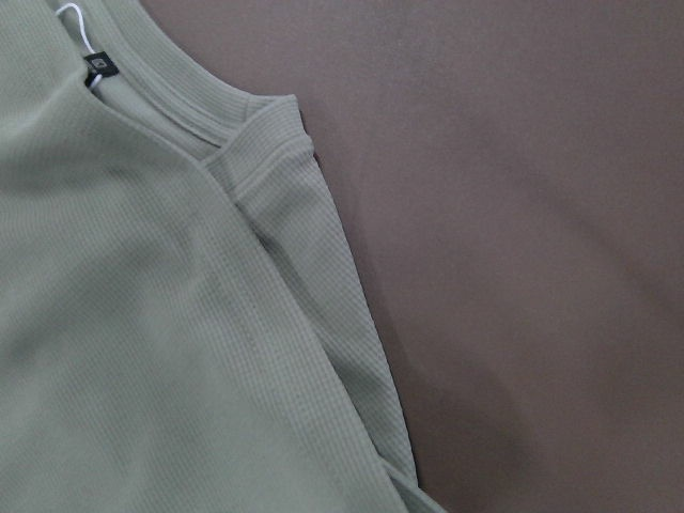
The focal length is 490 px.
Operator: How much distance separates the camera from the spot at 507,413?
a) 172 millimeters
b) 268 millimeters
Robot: a
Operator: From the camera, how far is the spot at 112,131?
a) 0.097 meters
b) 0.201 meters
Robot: b
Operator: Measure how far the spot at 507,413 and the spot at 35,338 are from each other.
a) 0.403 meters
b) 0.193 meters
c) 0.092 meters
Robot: b
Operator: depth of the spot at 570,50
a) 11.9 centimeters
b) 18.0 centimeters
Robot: b
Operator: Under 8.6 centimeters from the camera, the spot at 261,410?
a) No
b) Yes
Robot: a
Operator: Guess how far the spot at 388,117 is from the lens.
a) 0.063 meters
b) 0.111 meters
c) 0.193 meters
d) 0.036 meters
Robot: c
